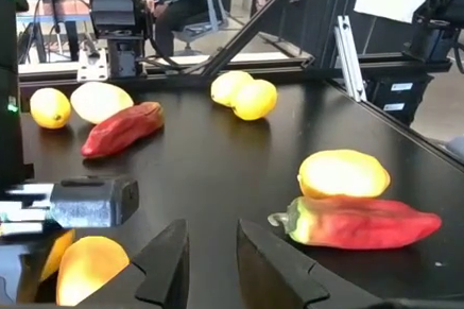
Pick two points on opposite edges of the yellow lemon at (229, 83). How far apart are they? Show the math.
Real size ≈ 5.6 cm
Endpoints: (216, 102), (239, 71)
Apparent size = sqrt((239 - 216)^2 + (102 - 71)^2) = 39 px
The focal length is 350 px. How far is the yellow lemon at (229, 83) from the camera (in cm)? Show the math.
Depth = focal length * real size / apparent size = 350 * 5.6 / 39 = 50.3 cm
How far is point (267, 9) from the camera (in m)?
0.55
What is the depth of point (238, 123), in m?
0.48
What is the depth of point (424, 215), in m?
0.28
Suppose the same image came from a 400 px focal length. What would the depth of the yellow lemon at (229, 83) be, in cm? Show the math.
Depth = focal length * real size / apparent size = 400 * 5.6 / 39 = 57.4 cm
